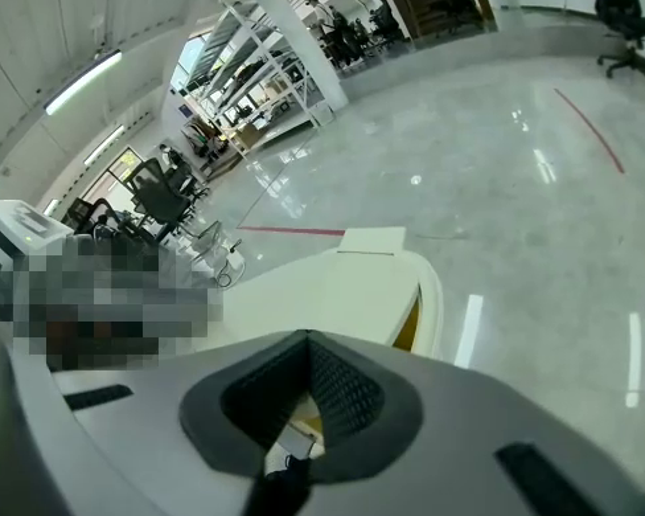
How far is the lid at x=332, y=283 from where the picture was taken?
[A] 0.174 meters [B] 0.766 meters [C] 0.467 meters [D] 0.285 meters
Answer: [D] 0.285 meters
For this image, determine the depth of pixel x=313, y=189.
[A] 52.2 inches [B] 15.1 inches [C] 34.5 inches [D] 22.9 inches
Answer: [A] 52.2 inches
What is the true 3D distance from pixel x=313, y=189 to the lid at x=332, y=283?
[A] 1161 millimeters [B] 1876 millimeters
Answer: [A] 1161 millimeters
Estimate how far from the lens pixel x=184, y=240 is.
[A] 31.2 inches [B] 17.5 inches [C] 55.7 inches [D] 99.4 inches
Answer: [D] 99.4 inches
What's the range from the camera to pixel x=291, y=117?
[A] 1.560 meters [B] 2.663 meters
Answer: [B] 2.663 meters
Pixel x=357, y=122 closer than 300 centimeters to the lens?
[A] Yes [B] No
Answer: [A] Yes
